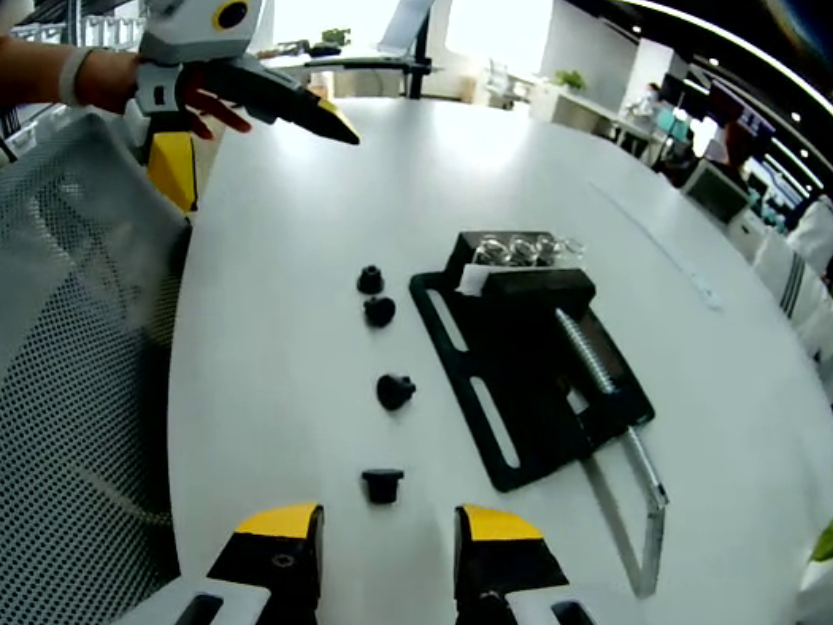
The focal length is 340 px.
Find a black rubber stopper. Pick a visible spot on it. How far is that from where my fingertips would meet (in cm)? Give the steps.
Where the fingertips would meet: at (391, 502), depth ~ 12.5 cm
Black rubber stopper: at (397, 389), depth ~ 16.6 cm
Forward = object depth - fingertip depth = 16.6 - 12.5 = 4.1 cm
Right of the fingertips ~ 0.4 cm
Down from the fingertips ~ -4.2 cm
Straight-line distance = sqrt(forward**2 + right**2 + down**2) = sqrt(4.1**2 + 0.4**2 + (-4.2)**2) = 5.9 cm
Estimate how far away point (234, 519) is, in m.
0.13
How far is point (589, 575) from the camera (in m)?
0.12
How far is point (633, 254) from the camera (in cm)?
31.8
